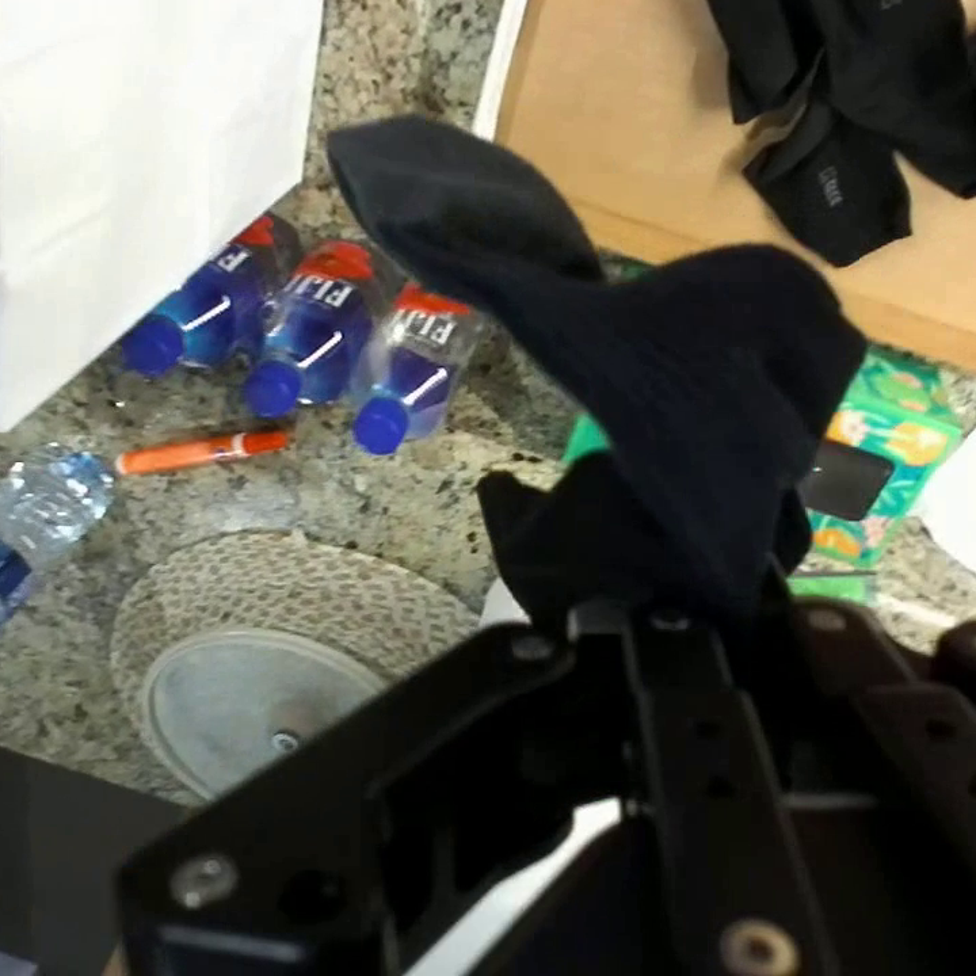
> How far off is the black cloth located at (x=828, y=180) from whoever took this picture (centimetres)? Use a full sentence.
In this image, the depth of the black cloth located at (x=828, y=180) is roughly 61.4 centimetres.
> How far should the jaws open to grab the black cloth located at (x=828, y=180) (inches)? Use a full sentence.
Side to side, the width of the black cloth located at (x=828, y=180) is about 3.7 inches.
